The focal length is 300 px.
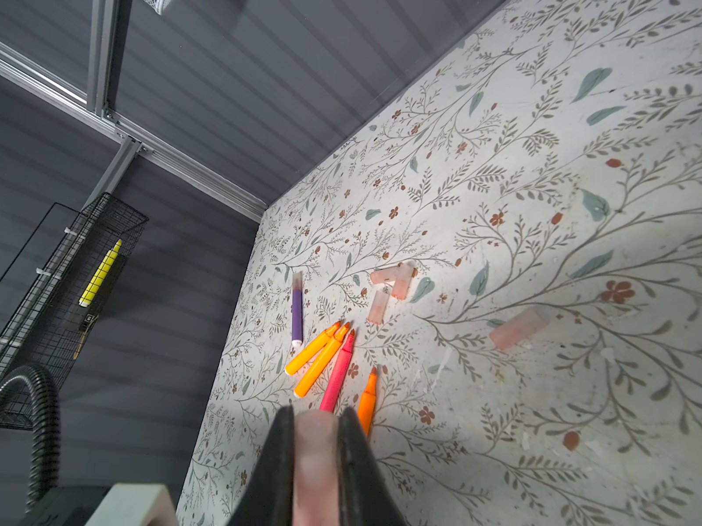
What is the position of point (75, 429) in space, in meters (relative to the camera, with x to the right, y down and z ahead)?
(-0.522, 0.297, 0.504)

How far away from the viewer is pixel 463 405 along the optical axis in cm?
25.3

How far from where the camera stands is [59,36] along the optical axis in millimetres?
509

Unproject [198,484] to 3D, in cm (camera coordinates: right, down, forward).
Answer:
(-28.3, 38.1, 51.9)

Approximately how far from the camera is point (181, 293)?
2.260 feet

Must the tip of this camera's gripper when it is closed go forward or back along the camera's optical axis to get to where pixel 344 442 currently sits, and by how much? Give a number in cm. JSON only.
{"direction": "back", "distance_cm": 2.2}

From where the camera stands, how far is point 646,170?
0.229 m

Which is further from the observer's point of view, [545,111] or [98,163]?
[98,163]

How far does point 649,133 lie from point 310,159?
608 mm

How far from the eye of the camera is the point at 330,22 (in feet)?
1.550

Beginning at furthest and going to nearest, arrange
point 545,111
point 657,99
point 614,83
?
point 545,111 → point 614,83 → point 657,99

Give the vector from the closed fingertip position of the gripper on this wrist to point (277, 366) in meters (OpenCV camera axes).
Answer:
(-0.112, 0.111, 0.385)

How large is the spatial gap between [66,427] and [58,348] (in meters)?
0.138

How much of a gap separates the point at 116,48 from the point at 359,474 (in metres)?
0.785

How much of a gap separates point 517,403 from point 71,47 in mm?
899

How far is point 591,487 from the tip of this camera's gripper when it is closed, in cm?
18.9

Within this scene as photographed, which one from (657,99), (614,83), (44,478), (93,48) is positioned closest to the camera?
(44,478)

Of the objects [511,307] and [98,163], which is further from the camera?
[98,163]

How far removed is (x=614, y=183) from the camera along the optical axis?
0.239m

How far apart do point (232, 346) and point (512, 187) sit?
0.598 m

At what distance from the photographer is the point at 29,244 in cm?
51.1

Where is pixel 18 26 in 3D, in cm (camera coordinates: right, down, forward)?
(-65.5, -43.8, 49.8)

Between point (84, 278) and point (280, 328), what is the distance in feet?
1.429

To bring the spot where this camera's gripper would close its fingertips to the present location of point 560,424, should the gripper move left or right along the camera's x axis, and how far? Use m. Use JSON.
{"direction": "right", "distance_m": 0.145}

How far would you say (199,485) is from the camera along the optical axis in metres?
0.516

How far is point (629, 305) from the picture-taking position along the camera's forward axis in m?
0.207

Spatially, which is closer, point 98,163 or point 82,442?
point 82,442
